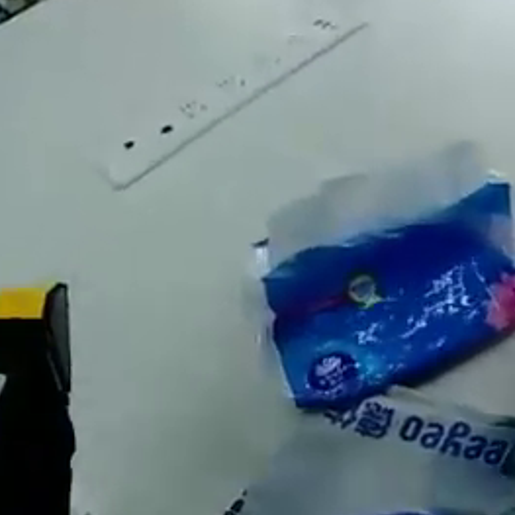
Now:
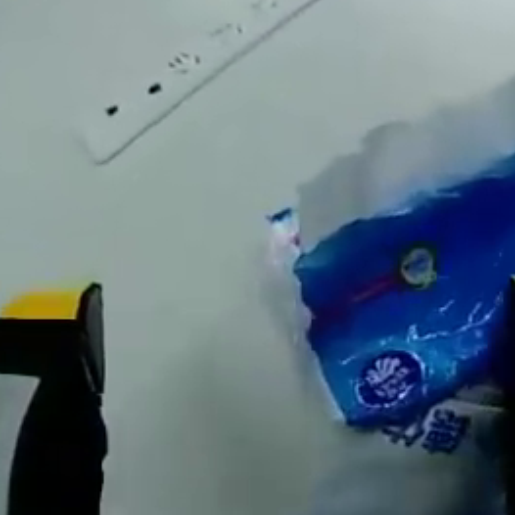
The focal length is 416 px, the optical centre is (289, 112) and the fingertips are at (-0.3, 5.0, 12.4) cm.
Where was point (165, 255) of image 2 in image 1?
[164, 267]
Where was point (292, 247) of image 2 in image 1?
[269, 268]
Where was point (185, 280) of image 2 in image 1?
[178, 287]
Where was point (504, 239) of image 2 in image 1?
[437, 274]
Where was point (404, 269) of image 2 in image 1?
[351, 290]
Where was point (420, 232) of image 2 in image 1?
[366, 262]
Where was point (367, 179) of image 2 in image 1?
[326, 216]
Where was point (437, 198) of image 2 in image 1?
[380, 237]
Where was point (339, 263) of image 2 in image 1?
[300, 279]
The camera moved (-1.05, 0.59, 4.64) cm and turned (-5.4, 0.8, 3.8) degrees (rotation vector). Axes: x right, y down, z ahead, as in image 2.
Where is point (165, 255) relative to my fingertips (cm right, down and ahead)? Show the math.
Match in image 1: (164, 267)
Lens distortion: too large to triangulate
Depth by eye ≈ 18.4 cm
Right of the camera ≈ -5.9 cm
Down from the camera ≈ 6.8 cm
Offset = (right, down, depth) - fingertips = (-5.9, 6.8, 18.4) - (-0.3, 5.0, 12.4) = (-5.6, 1.8, 6.0) cm
Would the fingertips close on that exact spot? no
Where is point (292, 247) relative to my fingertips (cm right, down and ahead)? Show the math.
Match in image 1: (269, 268)
Lens distortion: too large to triangulate
Depth by eye ≈ 17.8 cm
Right of the camera ≈ 0.1 cm
Down from the camera ≈ 6.0 cm
Offset = (right, down, depth) - fingertips = (0.1, 6.0, 17.8) - (-0.3, 5.0, 12.4) = (0.4, 1.0, 5.4) cm
Would the fingertips close on that exact spot? no
